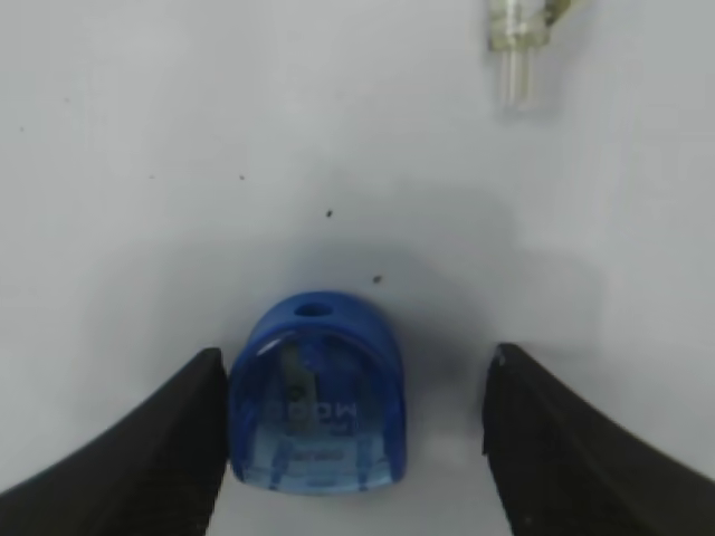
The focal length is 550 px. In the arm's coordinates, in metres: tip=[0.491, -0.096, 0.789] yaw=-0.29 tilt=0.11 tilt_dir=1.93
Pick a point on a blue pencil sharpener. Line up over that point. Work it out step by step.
Blue pencil sharpener: pixel (316, 382)
Going straight down, the gripper lands at: (354, 361)
Error right in the picture ≈ -0.006 m
Error up in the picture ≈ 0.003 m
Picture right, in the arm's axes = (cos(yaw), sin(yaw)) = (cos(-0.29), sin(-0.29)) = (0.958, -0.286)
Picture up, in the arm's axes = (-sin(yaw), cos(yaw)) = (0.286, 0.958)
Move = error right · picture right + error up · picture up = -0.006 · (0.958, -0.286) + 0.003 · (0.286, 0.958) = (-0.005, 0.005) m
Target = tip + move = (0.491, -0.096) + (-0.005, 0.005) = (0.486, -0.091) m
Distance to move = √((-0.005)² + 0.005²) = 0.007 m
Lined up before moving (within 0.02 m)? 0.007 < 0.02, so yes
